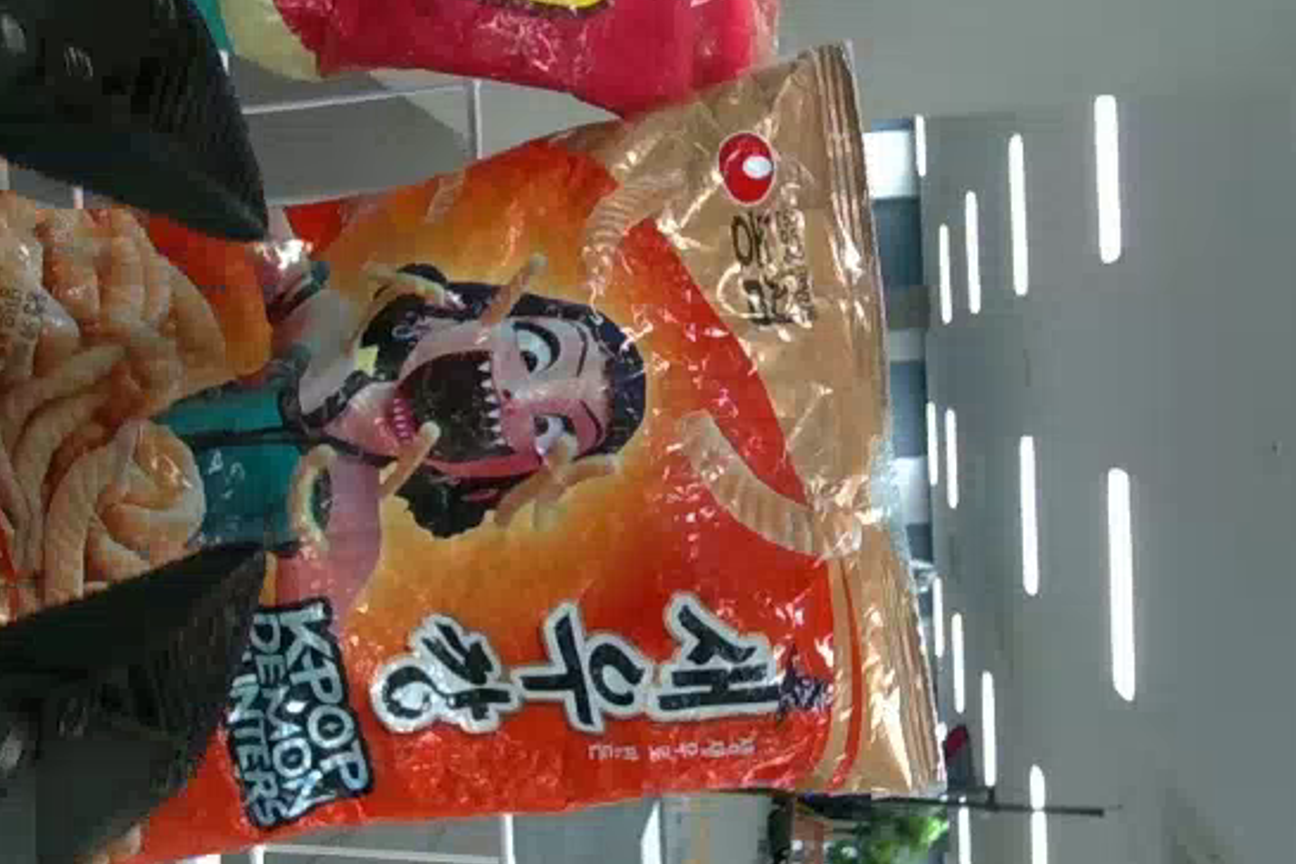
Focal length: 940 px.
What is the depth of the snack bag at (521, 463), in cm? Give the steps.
Real size: about 18.0 cm
Opposite edges: (46, 522), (885, 418)
Size in the image = sqrt((885 - 46)^2 + (522 - 418)^2) = 845 px
Depth = focal length * real size / size in the image = 940 * 18.0 / 845 = 20.0 cm
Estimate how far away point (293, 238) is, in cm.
22.3
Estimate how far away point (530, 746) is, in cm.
21.0
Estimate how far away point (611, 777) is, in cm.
21.2
